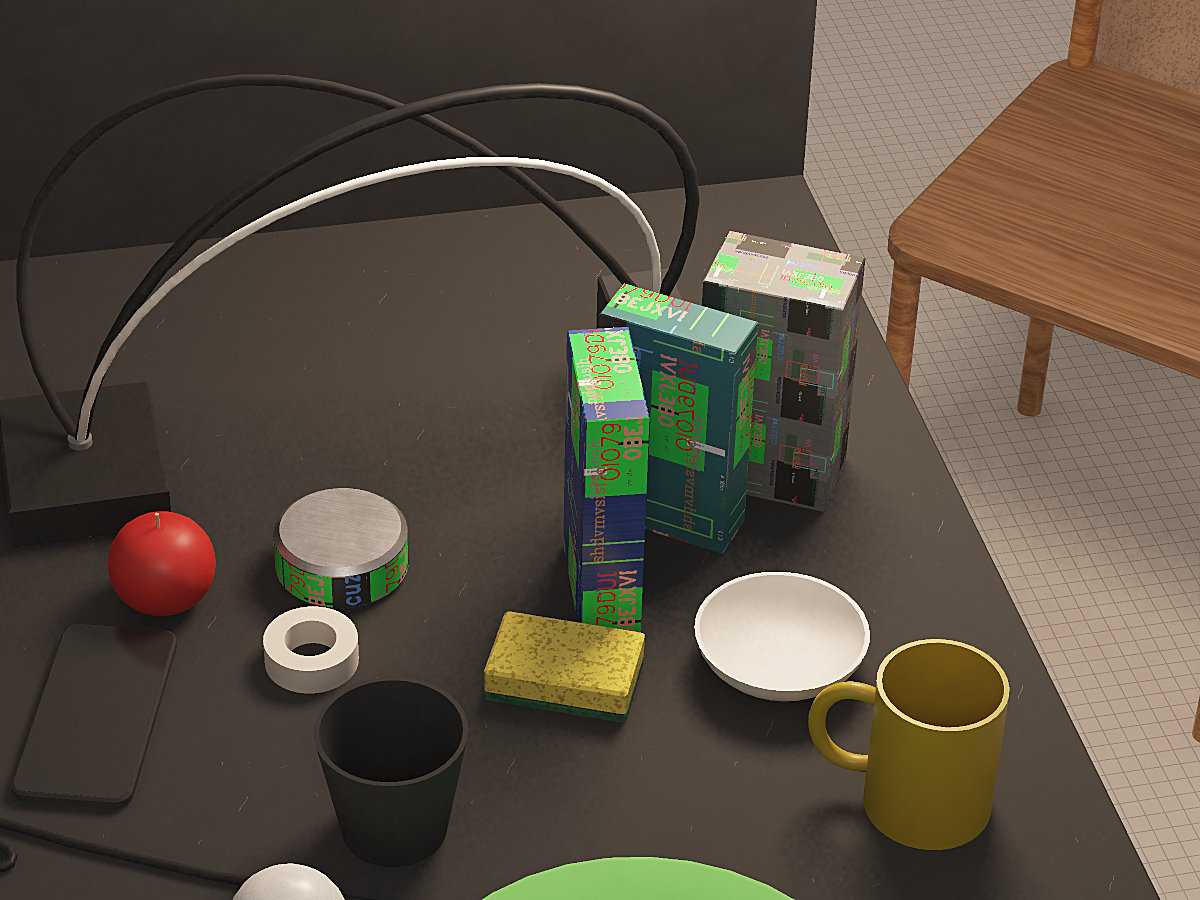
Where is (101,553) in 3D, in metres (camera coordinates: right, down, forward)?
(-0.320, 0.067, 1.836)

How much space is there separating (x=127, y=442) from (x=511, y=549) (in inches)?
10.35

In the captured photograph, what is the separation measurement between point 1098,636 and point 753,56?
1.044 metres

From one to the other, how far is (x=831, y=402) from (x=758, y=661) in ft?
0.587

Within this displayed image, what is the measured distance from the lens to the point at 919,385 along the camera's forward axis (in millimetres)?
3306

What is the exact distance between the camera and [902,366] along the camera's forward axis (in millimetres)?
2816

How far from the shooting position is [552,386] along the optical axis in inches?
78.00

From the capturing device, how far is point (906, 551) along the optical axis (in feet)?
6.083

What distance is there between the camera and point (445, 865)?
1634 mm

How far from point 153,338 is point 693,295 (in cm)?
38.8

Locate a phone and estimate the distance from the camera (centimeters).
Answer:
(95, 716), 170.9 centimeters

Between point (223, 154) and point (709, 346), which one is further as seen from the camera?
point (223, 154)

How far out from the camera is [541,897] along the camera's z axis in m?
1.593

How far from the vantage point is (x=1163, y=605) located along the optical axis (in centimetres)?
302.0

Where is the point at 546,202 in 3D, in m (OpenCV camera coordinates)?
(-0.035, -0.161, 1.855)

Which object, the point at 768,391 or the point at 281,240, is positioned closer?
the point at 768,391

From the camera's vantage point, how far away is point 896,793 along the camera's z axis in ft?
5.359

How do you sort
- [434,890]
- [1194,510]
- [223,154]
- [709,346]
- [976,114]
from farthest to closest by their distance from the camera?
[976,114]
[1194,510]
[223,154]
[709,346]
[434,890]

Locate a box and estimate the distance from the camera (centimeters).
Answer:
(794, 359), 181.3 centimeters
